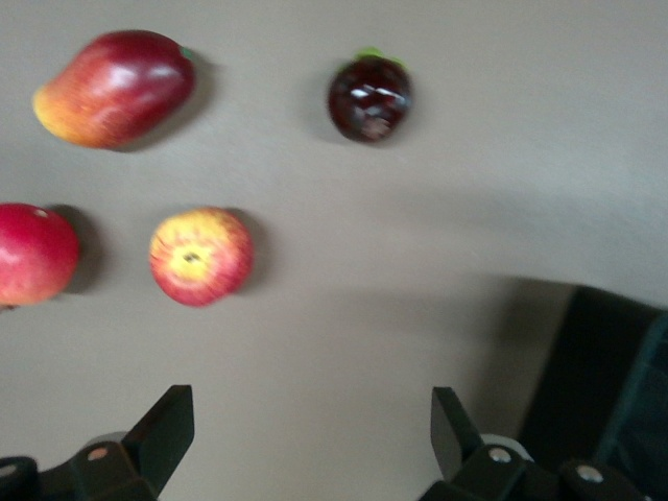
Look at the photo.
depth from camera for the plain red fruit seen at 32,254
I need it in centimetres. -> That's 29.2 cm.
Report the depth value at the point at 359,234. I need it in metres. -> 0.341 m.
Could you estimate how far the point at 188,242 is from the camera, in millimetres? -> It's roughly 284 mm from the lens.
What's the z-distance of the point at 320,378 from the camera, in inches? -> Roughly 14.4 in.
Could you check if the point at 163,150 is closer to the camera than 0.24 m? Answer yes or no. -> No
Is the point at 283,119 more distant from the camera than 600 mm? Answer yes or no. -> No
